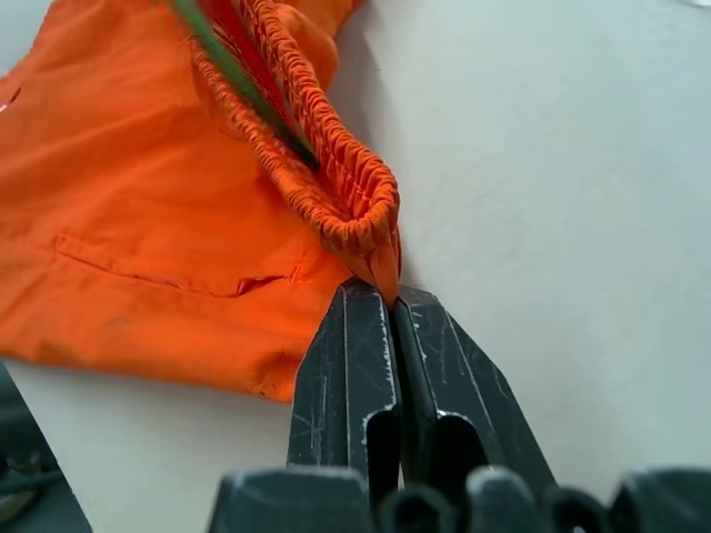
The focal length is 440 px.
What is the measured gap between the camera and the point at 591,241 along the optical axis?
0.159 meters

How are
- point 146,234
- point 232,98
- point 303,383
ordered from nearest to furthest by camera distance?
point 303,383
point 232,98
point 146,234

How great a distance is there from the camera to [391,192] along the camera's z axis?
0.259 ft

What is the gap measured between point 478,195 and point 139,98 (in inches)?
6.61

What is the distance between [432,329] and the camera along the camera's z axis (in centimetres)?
6.9

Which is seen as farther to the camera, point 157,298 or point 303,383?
point 157,298

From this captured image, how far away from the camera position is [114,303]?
0.158 metres

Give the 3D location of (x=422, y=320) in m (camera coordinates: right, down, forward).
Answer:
(0.012, 0.009, 0.070)

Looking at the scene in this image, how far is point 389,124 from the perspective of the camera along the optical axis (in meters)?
0.201

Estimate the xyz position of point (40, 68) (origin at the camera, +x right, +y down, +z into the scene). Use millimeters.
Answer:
(-167, -106, 234)

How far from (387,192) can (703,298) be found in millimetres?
131

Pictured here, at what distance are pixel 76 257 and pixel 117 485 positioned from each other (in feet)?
0.298

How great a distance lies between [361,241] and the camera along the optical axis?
7.6 centimetres

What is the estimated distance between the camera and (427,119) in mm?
201

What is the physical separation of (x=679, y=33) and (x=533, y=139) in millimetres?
109

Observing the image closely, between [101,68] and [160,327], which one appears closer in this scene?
[160,327]

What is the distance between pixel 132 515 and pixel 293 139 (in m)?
0.120

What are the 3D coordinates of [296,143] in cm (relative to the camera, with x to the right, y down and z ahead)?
(-1.4, -3.1, 11.2)

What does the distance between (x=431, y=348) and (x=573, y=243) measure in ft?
0.389

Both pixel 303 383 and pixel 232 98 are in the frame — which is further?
pixel 232 98

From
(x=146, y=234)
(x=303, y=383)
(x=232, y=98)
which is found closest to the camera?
(x=303, y=383)

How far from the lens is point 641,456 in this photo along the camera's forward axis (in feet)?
0.400

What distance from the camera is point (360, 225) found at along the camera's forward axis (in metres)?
0.076
